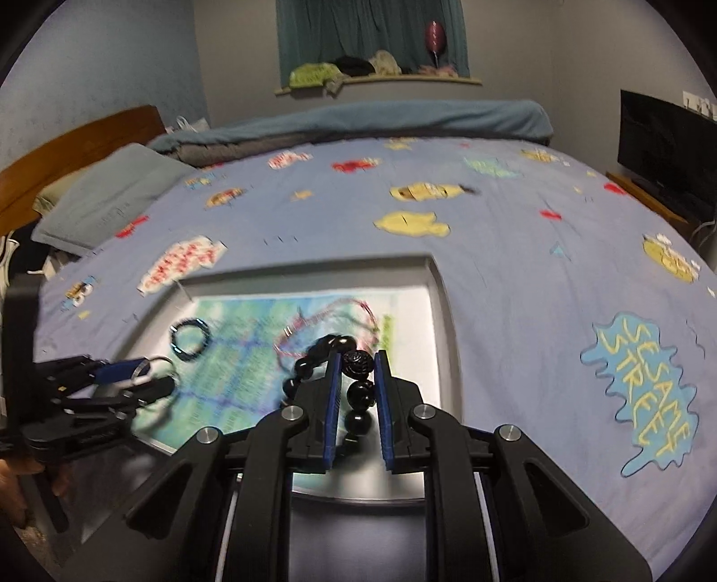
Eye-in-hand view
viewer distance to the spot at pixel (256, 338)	23 cm
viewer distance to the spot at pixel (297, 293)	27 cm
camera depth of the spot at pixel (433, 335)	20 cm
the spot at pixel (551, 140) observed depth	163 cm
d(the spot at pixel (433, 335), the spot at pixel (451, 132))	97 cm
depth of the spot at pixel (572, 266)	24 cm
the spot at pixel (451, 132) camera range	87 cm
